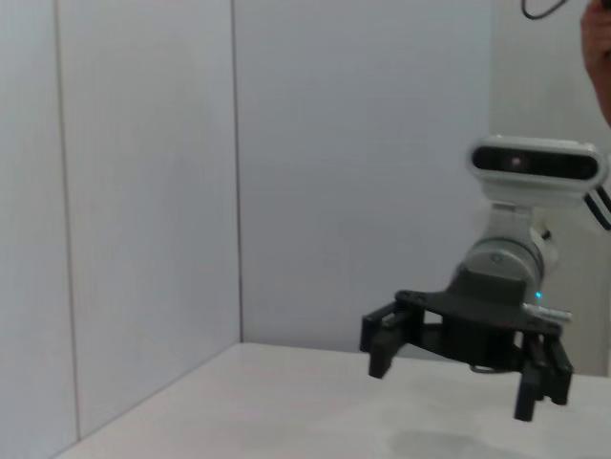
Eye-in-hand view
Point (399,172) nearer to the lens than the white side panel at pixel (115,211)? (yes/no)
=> no
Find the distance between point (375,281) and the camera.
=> 0.889m
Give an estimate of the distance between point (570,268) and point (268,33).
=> 1.013m
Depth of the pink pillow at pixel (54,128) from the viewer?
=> can't see any pink pillow
